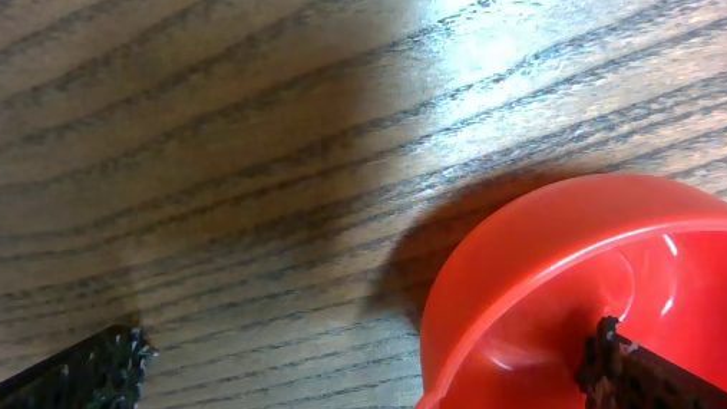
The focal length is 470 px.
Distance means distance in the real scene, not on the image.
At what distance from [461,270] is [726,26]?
0.067 meters

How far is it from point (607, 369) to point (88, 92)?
0.363ft

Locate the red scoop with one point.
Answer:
(582, 273)

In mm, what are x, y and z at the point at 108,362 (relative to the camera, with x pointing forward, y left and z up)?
(87, 47, -29)

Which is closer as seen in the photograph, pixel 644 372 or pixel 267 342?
pixel 644 372

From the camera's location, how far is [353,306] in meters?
0.097

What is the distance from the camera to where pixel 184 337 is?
0.322 feet

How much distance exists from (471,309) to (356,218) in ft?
0.110

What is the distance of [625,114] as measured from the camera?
87 millimetres

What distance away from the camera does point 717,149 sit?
0.090 metres

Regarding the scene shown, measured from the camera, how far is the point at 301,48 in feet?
0.268

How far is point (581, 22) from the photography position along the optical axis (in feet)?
0.268

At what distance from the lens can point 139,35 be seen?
8.0 cm

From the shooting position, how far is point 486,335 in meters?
0.095

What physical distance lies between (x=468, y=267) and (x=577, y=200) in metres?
0.019

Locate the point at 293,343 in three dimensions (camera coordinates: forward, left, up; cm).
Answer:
(9.9, 1.5, -2.9)
